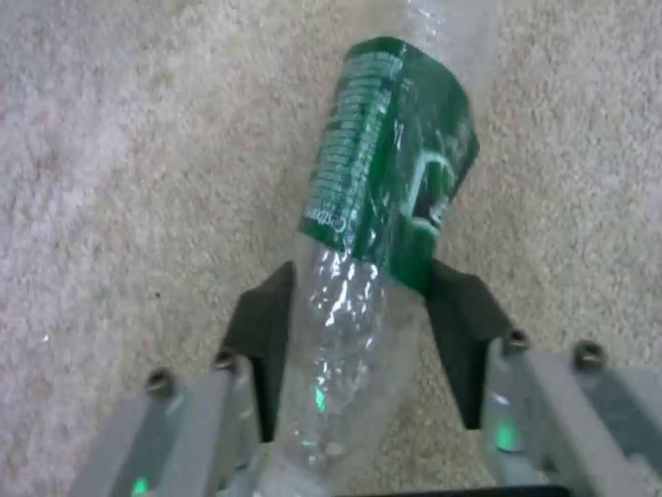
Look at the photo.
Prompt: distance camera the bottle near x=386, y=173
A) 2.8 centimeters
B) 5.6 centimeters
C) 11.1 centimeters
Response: C)

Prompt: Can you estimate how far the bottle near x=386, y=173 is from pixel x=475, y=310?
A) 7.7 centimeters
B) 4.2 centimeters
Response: B)

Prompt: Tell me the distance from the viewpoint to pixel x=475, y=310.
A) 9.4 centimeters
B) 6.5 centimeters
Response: A)

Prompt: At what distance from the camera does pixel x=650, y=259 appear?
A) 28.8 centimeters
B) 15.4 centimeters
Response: B)

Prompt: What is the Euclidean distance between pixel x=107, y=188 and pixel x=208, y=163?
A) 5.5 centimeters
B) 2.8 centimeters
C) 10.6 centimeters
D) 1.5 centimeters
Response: A)

